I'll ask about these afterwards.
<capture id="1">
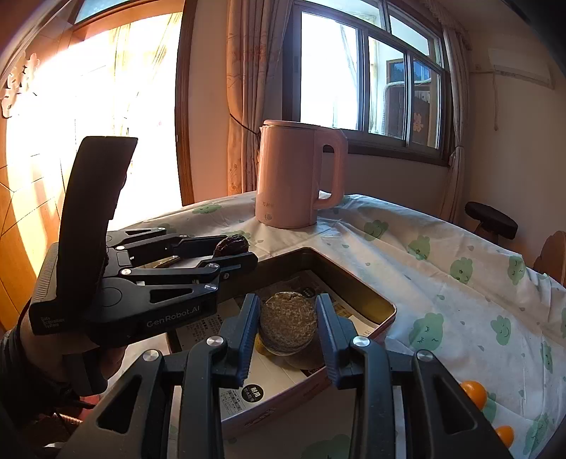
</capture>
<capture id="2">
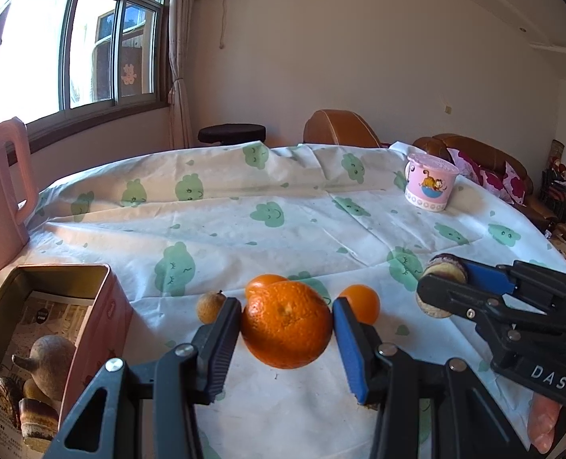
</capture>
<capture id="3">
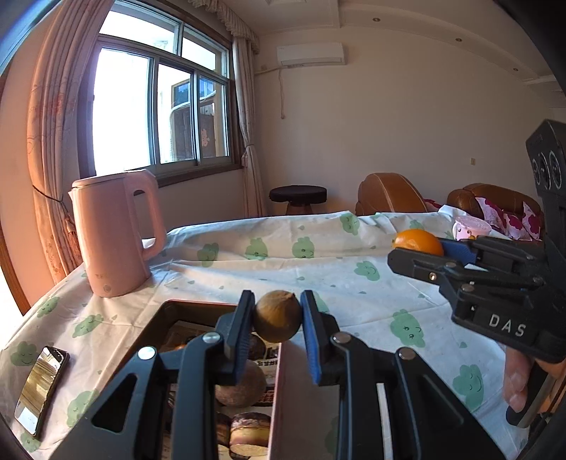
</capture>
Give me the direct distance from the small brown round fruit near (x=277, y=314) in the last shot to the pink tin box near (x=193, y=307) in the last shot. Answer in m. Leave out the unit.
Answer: 0.180
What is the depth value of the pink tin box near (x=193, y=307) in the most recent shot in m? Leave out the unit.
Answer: 0.240
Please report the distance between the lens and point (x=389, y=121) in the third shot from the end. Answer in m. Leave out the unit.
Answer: 1.434
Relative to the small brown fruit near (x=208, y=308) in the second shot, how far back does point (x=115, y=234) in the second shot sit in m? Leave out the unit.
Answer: 0.092
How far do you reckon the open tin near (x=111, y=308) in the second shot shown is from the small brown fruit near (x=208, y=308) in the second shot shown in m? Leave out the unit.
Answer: 0.076
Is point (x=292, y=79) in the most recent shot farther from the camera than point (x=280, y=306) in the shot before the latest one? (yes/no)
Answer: yes
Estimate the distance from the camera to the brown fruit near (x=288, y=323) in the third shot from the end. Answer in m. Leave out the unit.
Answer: 0.107
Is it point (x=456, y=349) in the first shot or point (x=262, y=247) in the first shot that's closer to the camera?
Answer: point (x=456, y=349) in the first shot
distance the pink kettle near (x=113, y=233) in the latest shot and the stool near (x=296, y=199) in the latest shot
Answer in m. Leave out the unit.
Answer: 1.886
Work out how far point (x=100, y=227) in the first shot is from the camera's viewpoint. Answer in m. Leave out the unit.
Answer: 0.072
